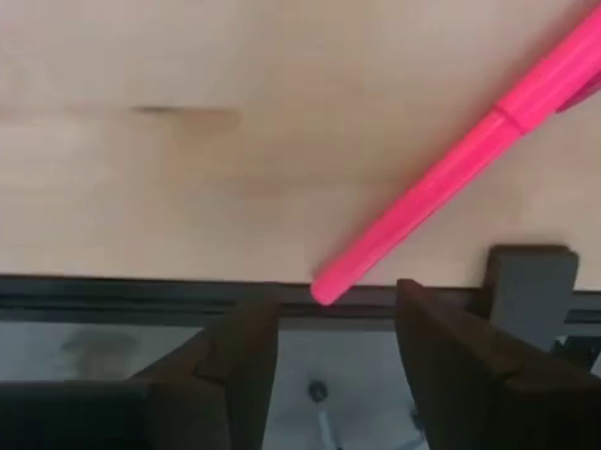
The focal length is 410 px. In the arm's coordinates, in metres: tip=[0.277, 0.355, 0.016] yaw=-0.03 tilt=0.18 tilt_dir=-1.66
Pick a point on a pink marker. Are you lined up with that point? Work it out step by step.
Pink marker: at (492, 138)
Spot straight below the gripper: (334, 243)
Offset right in the image ≈ 0.041 m
Offset up in the image ≈ 0.036 m
Image right, in the arm's axes = (cos(yaw), sin(yaw)) = (cos(-0.03), sin(-0.03)) = (1.000, -0.030)
Image up, in the arm's axes = (-sin(yaw), cos(yaw)) = (0.030, 1.000)
Move = offset right × image right + offset up × image up = 0.041 × (1.000, -0.030) + 0.036 × (0.030, 1.000) = (0.042, 0.035) m
New position = tip + move = (0.277, 0.355) + (0.042, 0.035) = (0.319, 0.390) m
Distance to move = √(0.042² + 0.035²) = 0.055 m
Lined up (within 0.02 m)? 0.055 ≥ 0.02, so no
